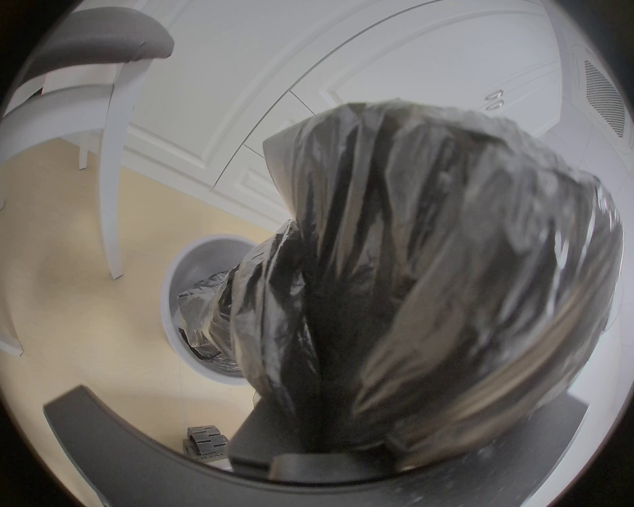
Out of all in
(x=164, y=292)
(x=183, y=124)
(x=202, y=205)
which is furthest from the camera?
(x=202, y=205)

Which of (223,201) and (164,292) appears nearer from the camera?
(164,292)

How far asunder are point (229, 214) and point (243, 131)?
12.55 inches

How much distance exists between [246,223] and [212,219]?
0.140m

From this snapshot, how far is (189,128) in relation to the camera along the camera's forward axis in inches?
12.26

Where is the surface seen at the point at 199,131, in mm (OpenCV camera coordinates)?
(-302, -319, 328)

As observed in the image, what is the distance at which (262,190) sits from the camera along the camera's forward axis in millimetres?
542

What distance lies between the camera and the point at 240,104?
0.304 metres

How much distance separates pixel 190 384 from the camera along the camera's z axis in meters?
0.261

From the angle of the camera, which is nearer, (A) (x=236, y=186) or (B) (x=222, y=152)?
(B) (x=222, y=152)

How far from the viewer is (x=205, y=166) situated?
1.361 feet

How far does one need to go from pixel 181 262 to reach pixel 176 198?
42.4cm

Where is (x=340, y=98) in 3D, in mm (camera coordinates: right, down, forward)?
(60, -395, 336)

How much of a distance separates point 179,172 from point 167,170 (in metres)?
0.038

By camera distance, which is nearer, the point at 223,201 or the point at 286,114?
the point at 286,114

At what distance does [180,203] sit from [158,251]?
0.192m

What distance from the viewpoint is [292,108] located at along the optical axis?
1.123 ft

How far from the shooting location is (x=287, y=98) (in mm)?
318

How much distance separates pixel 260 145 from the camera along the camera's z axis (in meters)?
0.410

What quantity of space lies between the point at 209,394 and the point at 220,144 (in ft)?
2.050

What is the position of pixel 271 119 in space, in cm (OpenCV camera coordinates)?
(-11.5, -34.2, 35.5)

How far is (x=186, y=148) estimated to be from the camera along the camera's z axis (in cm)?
35.2

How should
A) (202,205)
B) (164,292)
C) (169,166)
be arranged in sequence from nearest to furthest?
(164,292)
(169,166)
(202,205)
